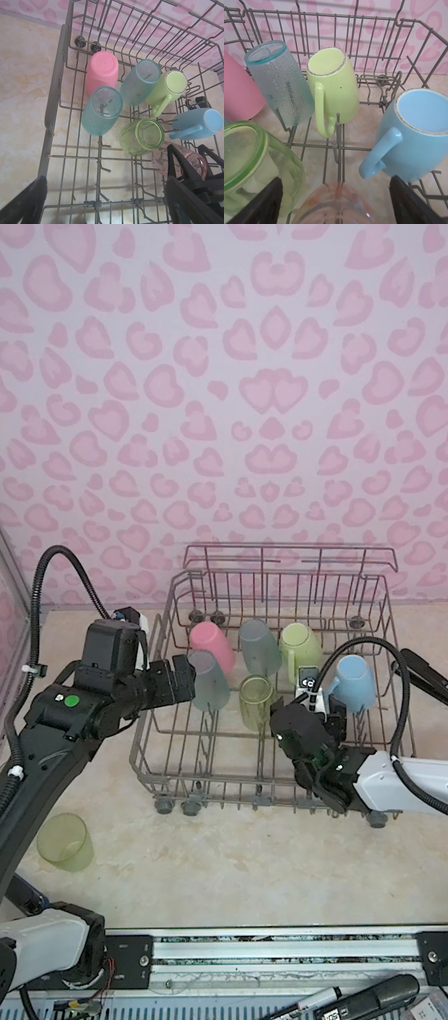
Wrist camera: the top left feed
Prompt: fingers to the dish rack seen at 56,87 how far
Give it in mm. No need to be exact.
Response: 105

